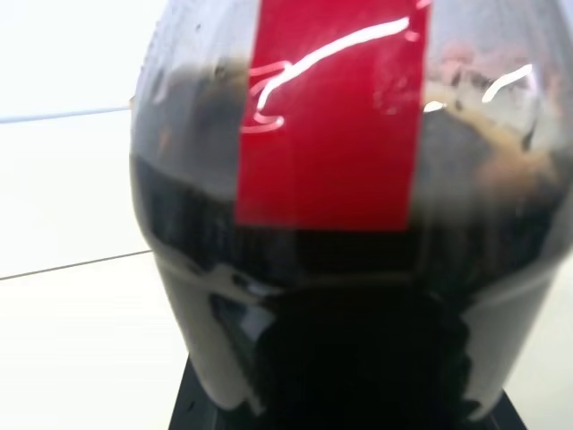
Let me know whether the surface at x=320, y=386 is farther from the camera than 5 centimeters.
yes
Let me know whether the surface at x=111, y=396 is farther from the camera than 10 centimeters.
yes
Let me know whether the surface at x=64, y=305 is farther from the camera than 40 centimeters.
no
Let me know whether the surface at x=70, y=255 is farther from the camera than 10 centimeters.
yes
Let me know whether the surface at x=119, y=226 is farther from the camera than 20 centimeters.
yes
Let me know whether the surface at x=78, y=411 is farther from the camera than 7 centimeters.
yes
Please verify whether the lens is less than 6 centimeters from the surface at x=284, y=362.
no
